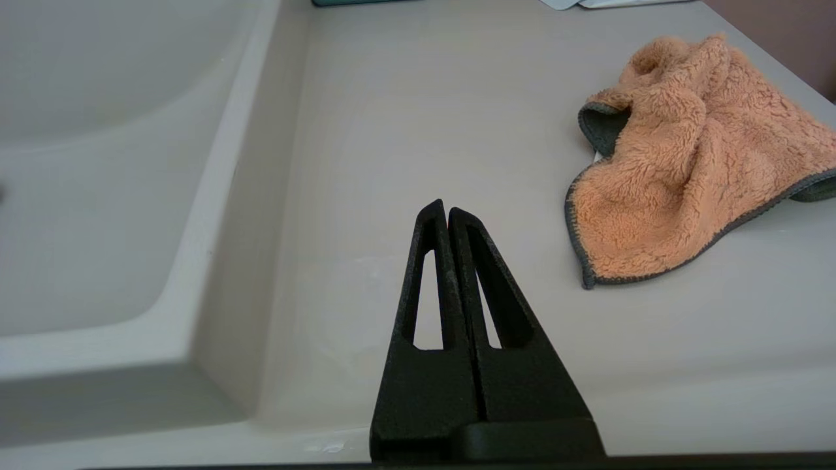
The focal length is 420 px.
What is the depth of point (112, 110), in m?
0.36
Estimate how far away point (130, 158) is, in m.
0.35
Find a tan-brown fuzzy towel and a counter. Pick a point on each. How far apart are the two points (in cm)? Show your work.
Tan-brown fuzzy towel: pixel (692, 164), depth ≈ 22.4 cm
Counter: pixel (457, 117), depth ≈ 29.2 cm
Offset in the image plane ≈ 12.8 cm
Depth offset = 29.2 - 22.4 = 6.8 cm
Total distance = sqrt(offset in the image plane^2 + depth offset^2) = sqrt(12.8^2 + 6.8^2) = 14.5 cm
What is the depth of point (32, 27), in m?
0.33
